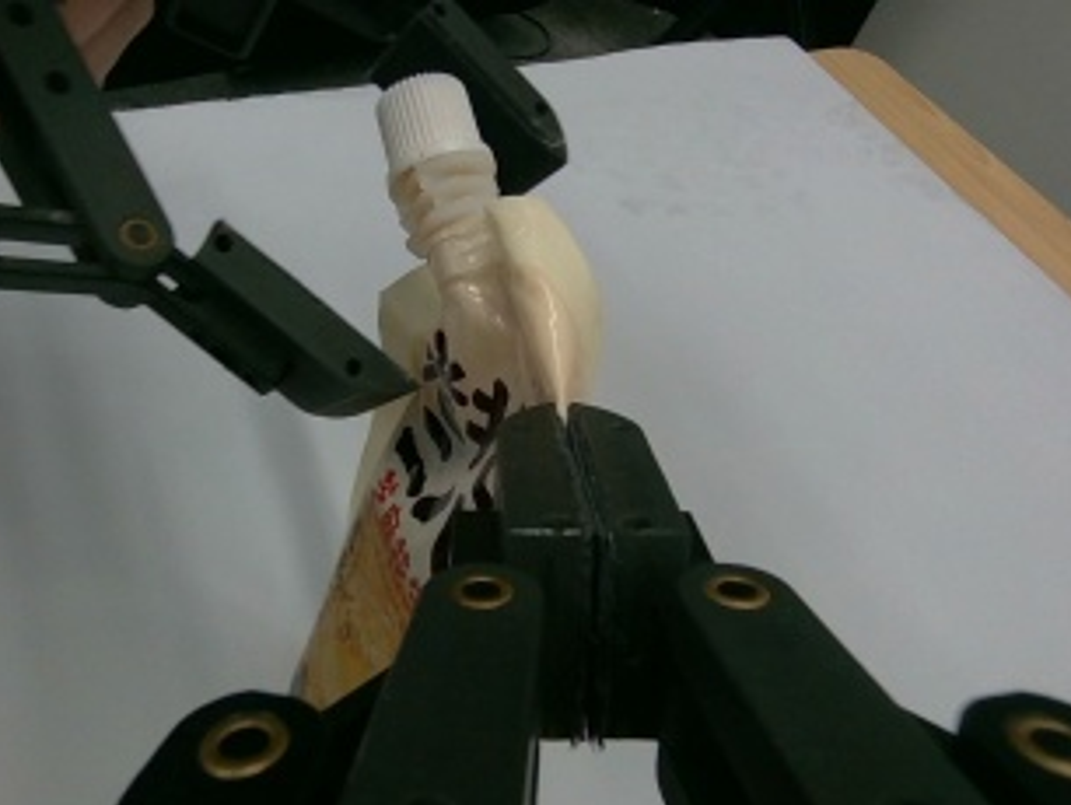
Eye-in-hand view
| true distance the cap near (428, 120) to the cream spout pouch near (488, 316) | 1 inch |
